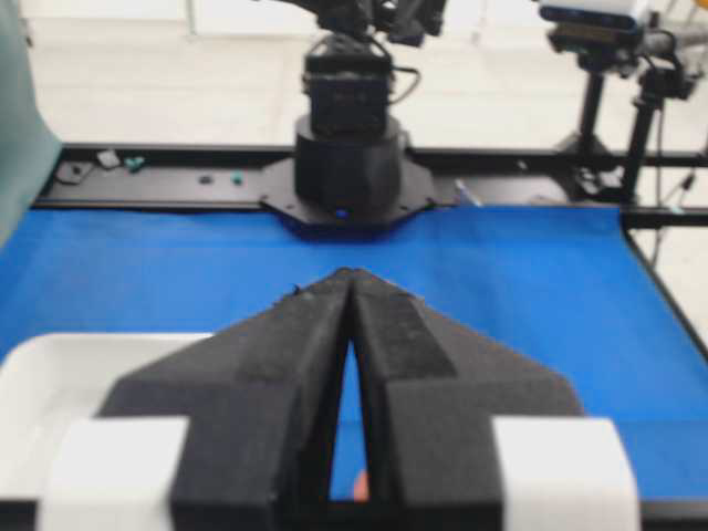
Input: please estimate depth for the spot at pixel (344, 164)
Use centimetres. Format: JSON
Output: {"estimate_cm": 71.5}
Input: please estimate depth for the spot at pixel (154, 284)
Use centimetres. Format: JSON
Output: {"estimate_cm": 66.5}
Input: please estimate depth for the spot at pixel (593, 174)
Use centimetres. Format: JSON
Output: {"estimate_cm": 88.8}
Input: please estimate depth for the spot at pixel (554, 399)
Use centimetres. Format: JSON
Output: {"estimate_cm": 6.5}
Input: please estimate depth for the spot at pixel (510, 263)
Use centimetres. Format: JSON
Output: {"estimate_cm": 70.9}
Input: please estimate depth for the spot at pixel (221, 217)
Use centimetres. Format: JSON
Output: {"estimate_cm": 77.3}
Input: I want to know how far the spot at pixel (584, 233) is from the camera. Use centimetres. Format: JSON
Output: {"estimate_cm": 76.3}
